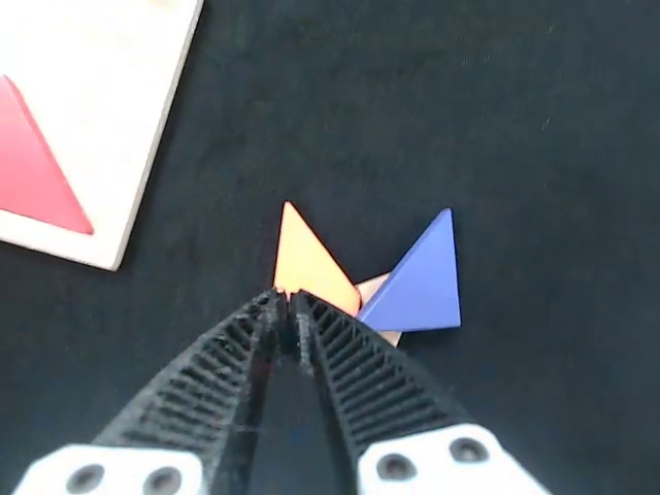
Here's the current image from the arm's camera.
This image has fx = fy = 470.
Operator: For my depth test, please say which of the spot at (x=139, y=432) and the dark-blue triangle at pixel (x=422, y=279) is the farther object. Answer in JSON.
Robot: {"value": "dark-blue triangle at pixel (x=422, y=279)"}
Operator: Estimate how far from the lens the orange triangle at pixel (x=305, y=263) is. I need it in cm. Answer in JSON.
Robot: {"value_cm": 19.2}
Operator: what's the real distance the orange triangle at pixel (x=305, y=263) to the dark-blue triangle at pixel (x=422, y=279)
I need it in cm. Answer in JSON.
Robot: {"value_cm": 4.8}
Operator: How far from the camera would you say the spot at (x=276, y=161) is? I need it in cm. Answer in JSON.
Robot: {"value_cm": 19.9}
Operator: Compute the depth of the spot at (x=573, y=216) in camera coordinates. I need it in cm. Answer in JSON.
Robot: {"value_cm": 22.0}
